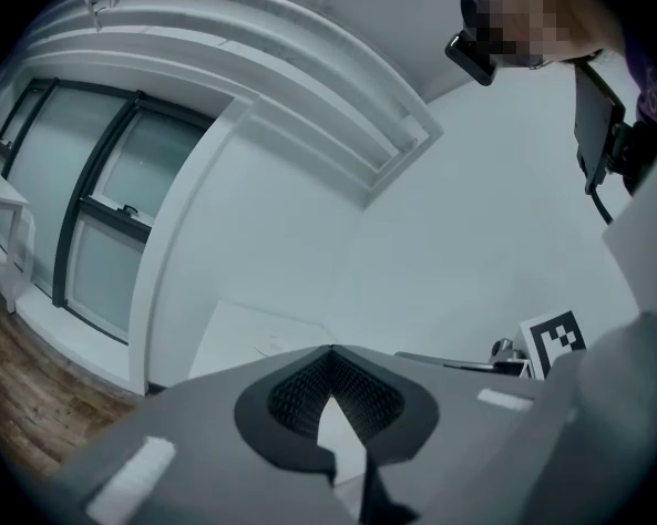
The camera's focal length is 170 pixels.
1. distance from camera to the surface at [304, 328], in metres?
0.825 m.
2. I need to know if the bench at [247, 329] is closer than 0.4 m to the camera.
No
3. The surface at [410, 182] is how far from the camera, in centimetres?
It's roughly 84.0 cm from the lens.
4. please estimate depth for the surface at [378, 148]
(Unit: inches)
About 40.1 in from the camera.
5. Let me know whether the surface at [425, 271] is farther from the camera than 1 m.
No
